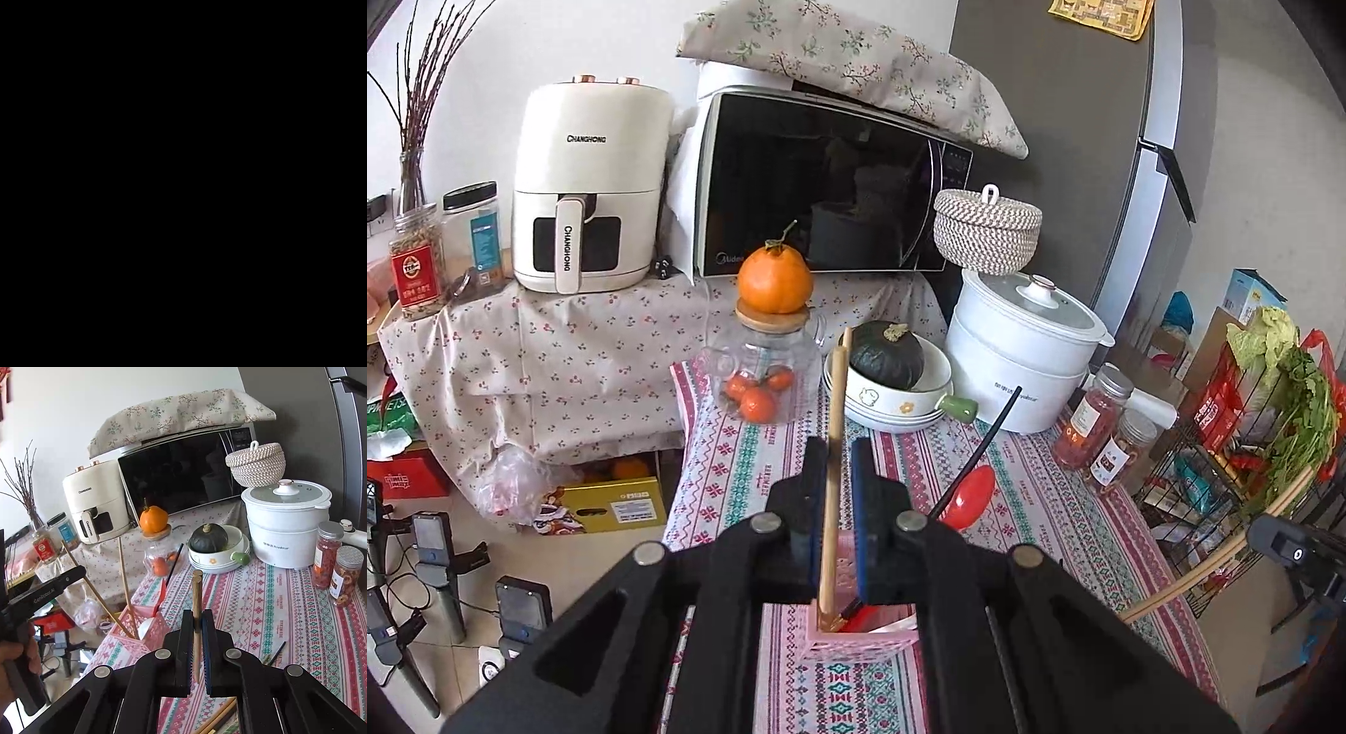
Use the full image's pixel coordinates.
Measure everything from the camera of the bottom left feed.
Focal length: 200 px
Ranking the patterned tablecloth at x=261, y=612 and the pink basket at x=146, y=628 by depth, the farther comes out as the patterned tablecloth.
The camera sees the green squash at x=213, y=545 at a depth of 49.2 centimeters.
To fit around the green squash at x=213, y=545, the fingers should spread 10.3 centimeters.
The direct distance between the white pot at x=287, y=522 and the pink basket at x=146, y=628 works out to 33.9 centimeters.
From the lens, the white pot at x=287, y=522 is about 38.3 centimeters away.
